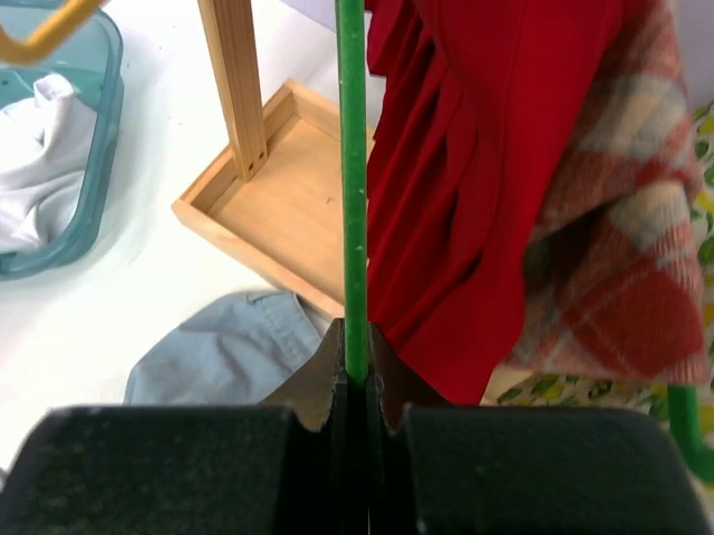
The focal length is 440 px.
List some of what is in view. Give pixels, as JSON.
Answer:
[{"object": "bare green hanger", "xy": [353, 167]}]

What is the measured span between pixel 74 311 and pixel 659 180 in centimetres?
57.8

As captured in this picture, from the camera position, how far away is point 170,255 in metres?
0.544

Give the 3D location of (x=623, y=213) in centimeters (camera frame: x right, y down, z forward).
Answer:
(12.9, -2.9, 21.3)

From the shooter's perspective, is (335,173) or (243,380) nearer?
(243,380)

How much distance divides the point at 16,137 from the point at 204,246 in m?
0.231

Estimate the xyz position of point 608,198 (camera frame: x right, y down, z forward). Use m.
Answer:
(0.125, -0.037, 0.219)

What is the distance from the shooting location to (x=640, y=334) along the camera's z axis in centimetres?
19.5

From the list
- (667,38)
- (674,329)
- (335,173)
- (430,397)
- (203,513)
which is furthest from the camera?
(335,173)

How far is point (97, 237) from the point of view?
21.32 inches

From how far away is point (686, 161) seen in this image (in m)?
0.204

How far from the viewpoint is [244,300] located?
0.506 metres

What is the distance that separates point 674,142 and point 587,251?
0.063 metres

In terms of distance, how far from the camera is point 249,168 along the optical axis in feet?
1.831

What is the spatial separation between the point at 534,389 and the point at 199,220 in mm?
397

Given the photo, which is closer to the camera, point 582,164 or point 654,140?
point 654,140

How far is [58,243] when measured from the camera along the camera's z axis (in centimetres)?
45.2

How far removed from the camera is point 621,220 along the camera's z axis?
213 millimetres
